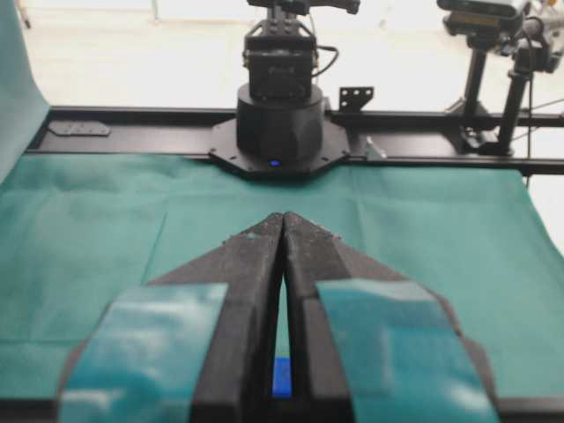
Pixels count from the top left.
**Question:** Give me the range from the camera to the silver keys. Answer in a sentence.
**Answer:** I can't find the silver keys in this picture.

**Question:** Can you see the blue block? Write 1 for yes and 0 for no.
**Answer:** 1

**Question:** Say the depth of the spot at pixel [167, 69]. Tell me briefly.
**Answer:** Somewhere near 3.152 meters.

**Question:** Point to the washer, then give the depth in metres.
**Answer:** This photo doesn't show any washer.

